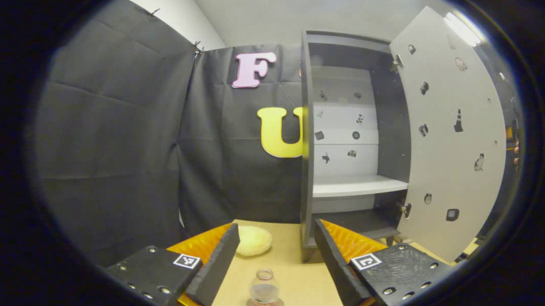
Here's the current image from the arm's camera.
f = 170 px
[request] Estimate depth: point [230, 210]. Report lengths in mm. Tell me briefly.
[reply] Looks like 910 millimetres.
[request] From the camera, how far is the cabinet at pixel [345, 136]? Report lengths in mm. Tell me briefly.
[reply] Maybe 727 millimetres.
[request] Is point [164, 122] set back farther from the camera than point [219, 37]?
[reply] no
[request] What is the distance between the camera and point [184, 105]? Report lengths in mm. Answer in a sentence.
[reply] The camera is 923 millimetres from point [184, 105].
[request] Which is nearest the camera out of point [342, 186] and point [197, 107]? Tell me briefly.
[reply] Looks like point [342, 186].
